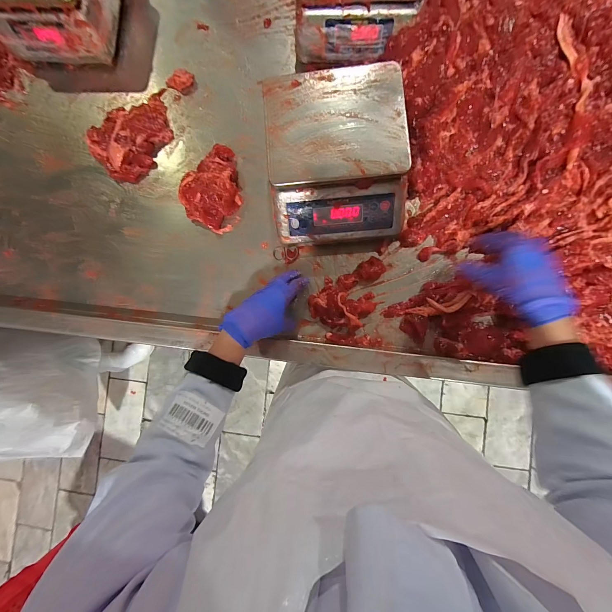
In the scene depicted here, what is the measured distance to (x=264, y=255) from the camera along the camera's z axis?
1.858 feet

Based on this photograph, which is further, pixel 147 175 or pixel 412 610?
pixel 147 175

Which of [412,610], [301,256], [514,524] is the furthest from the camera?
[301,256]

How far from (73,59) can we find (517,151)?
0.901m

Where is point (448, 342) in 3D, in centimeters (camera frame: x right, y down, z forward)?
(25.4, 6.5, 51.0)

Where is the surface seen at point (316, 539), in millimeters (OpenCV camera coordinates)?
(6, 124, 151)

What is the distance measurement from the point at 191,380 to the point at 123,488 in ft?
0.405

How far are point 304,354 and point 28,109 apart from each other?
31.92 inches

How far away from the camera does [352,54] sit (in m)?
0.543

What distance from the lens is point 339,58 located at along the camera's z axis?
1.805 feet

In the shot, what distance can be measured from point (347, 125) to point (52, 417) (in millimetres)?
1312

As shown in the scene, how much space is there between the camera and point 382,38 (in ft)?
1.708

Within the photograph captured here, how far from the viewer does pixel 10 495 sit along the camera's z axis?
1474mm

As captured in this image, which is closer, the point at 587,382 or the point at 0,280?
the point at 587,382

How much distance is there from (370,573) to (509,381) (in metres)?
0.450

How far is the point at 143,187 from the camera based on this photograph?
58.0 cm

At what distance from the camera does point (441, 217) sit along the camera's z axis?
529 mm

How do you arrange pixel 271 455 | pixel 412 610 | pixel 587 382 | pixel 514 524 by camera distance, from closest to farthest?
pixel 412 610 < pixel 514 524 < pixel 271 455 < pixel 587 382

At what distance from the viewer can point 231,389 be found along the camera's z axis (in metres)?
0.397

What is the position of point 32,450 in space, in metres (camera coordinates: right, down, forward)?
(-0.998, 0.528, 1.038)

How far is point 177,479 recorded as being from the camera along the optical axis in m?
0.305

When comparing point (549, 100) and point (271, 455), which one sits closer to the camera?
point (271, 455)

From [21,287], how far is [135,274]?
26.9cm
